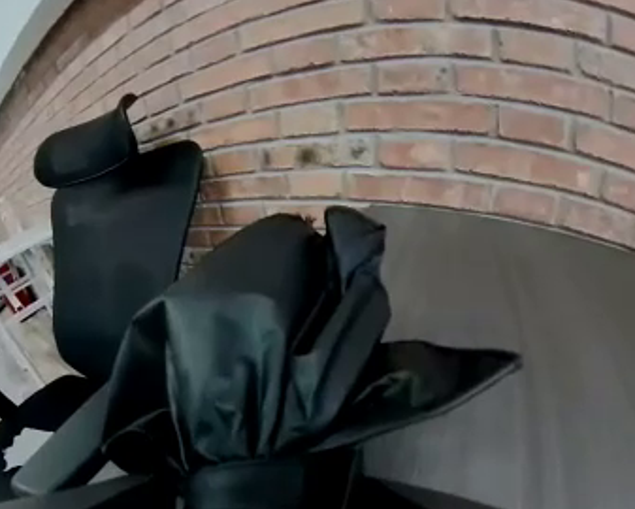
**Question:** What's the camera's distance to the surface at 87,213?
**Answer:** Roughly 0.579m.

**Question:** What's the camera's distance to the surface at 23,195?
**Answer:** Roughly 1.117m.

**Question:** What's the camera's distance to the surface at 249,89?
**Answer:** Roughly 0.530m.

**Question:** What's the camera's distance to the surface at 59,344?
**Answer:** Roughly 0.540m.

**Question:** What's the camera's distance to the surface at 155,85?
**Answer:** Roughly 0.594m.

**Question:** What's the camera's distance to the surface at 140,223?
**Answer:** Roughly 0.553m.

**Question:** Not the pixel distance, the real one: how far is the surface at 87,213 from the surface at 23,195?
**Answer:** Roughly 1.200m.

